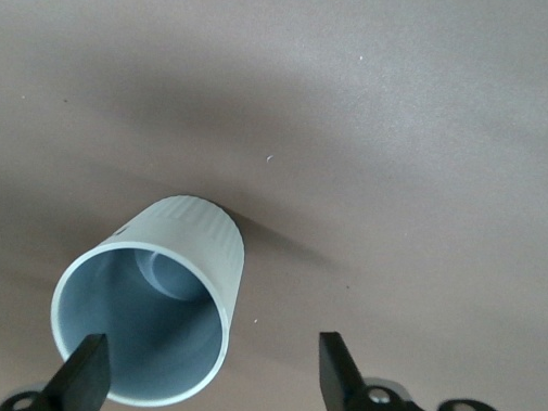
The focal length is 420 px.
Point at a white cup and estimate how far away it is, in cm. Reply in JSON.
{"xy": [156, 287], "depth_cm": 28.6}
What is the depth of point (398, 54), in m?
0.24
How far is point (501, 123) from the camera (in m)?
0.24
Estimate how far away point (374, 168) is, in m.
0.25
